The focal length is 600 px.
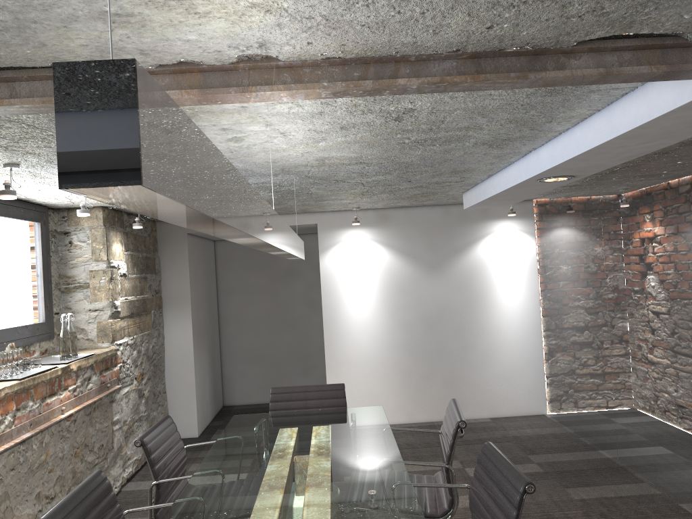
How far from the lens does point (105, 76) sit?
526 mm

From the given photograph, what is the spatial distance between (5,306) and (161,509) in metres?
1.88

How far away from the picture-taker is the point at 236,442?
3043 mm

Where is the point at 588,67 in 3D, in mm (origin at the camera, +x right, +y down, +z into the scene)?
(713, -562, 1758)

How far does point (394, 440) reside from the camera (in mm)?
2910

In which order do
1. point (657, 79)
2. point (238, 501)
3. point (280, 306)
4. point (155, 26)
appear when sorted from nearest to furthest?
point (155, 26) → point (657, 79) → point (238, 501) → point (280, 306)

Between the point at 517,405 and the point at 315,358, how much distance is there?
2479 millimetres

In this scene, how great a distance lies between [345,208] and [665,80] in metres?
4.09

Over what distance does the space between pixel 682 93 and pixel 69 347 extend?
3.66m

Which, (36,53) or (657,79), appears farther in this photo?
(657,79)

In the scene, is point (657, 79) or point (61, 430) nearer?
point (657, 79)

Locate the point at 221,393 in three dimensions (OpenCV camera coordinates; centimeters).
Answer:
(-149, 161, 718)

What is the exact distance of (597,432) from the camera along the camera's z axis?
15.9 feet

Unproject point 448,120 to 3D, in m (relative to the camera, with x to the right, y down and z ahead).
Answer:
(0.43, -0.59, 2.53)

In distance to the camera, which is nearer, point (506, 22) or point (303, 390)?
point (506, 22)

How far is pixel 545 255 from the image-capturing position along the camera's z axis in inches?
227

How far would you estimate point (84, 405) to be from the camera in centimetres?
383

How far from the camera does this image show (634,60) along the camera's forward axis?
5.78 ft

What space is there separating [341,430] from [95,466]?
2011 mm

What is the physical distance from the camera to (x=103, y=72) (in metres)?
0.53

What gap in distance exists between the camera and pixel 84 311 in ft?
14.9

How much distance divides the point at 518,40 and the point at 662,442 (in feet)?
10.6

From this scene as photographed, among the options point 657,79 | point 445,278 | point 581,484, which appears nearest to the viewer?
point 657,79
